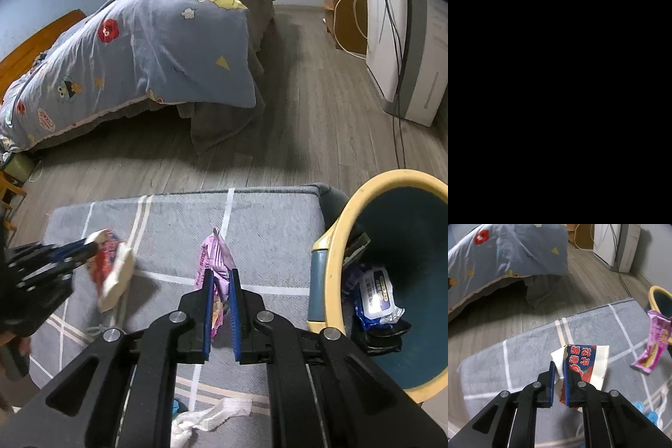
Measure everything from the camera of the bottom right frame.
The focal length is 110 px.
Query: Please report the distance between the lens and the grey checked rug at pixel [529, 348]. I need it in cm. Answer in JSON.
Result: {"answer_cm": 19.3}
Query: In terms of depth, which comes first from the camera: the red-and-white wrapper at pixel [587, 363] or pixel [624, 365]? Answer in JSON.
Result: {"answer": "red-and-white wrapper at pixel [587, 363]"}
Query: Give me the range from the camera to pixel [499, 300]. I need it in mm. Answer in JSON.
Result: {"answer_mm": 604}
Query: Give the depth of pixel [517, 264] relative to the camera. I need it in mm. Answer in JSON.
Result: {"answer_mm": 314}
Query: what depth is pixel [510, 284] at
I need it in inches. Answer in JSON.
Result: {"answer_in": 26.3}
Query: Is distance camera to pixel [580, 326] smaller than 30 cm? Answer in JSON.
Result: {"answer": true}
